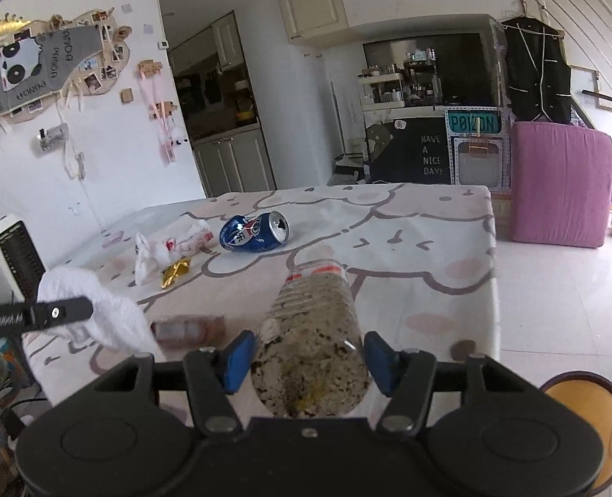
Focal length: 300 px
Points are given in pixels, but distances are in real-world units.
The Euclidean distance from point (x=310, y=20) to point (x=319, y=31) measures 12 cm.
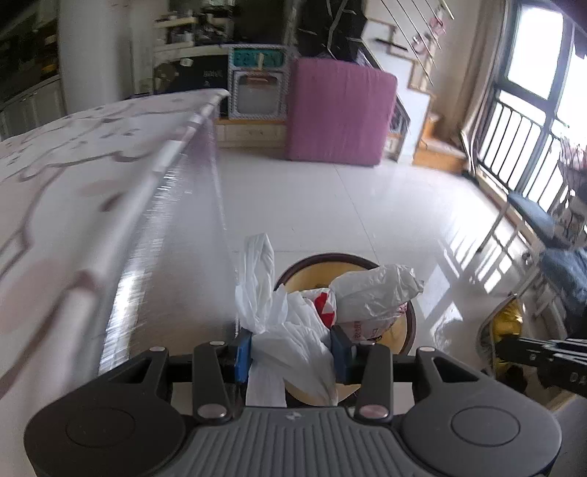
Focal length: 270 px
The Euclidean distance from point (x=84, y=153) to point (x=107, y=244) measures 23 cm.
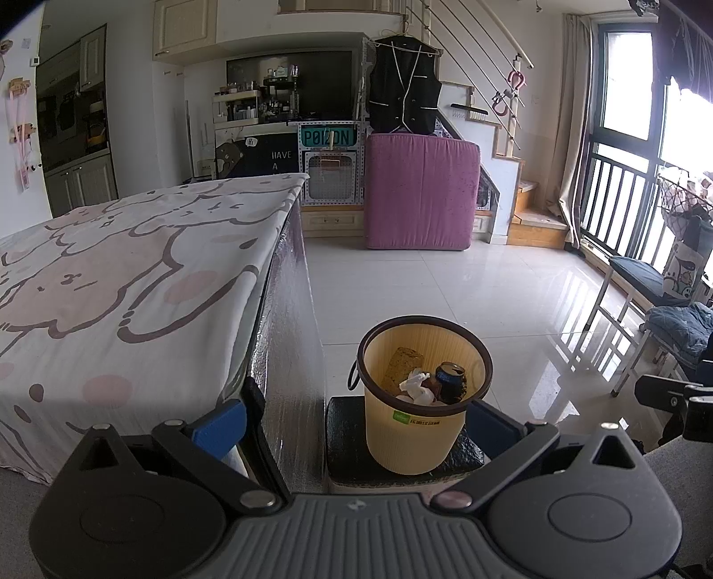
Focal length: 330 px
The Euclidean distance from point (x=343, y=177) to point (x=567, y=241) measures 191 cm.
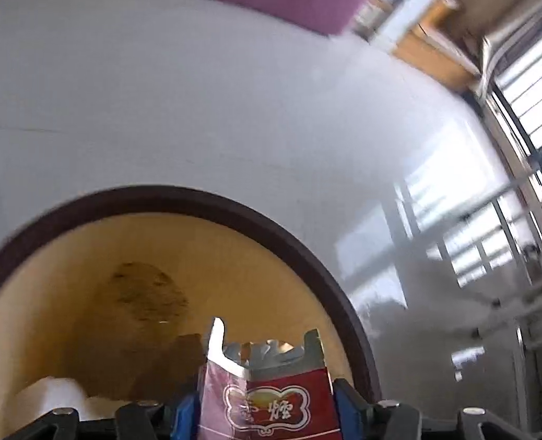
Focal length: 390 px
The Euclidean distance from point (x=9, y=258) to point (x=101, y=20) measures 124 cm.
